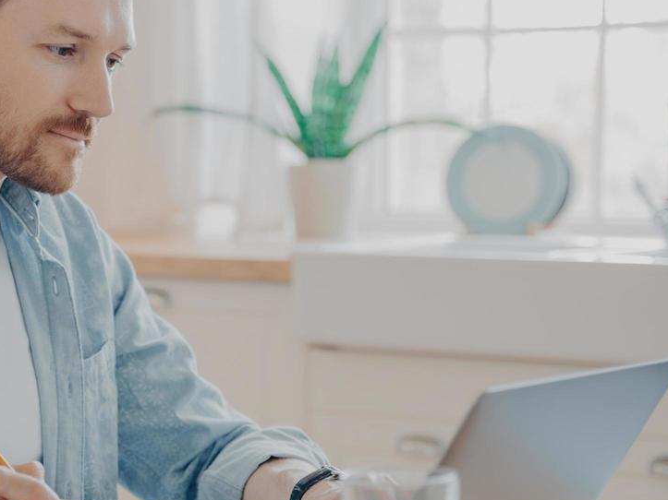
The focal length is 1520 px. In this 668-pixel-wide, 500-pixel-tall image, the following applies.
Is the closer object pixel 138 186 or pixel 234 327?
pixel 234 327

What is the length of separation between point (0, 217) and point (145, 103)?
172cm

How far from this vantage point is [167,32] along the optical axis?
326 cm

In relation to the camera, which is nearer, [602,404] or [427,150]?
[602,404]

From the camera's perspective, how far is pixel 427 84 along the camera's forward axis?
131 inches

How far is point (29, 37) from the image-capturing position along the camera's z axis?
4.94 ft

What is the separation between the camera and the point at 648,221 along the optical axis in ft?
10.1

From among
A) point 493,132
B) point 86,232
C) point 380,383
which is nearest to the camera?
point 86,232

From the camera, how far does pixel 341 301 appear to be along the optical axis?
100 inches

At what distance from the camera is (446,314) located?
245 centimetres

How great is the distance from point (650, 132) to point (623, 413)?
2083mm

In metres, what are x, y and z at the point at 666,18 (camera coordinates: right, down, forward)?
(0.66, -0.46, 3.06)

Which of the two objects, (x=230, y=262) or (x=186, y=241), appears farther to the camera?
(x=186, y=241)

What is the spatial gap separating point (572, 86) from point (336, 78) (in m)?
0.50

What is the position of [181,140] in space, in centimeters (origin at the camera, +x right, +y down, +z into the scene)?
(-33, -24, 326)

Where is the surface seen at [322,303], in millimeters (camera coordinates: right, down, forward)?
(-19, 91, 2556)

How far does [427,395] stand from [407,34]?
1083mm

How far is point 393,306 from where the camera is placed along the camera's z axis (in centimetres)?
250

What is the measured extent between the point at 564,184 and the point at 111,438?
154 cm

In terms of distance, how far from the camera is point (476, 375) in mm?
2453

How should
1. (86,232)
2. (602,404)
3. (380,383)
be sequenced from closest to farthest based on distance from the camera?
(602,404) → (86,232) → (380,383)

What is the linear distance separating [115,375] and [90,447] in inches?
4.0

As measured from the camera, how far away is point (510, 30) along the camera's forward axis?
3.22 metres
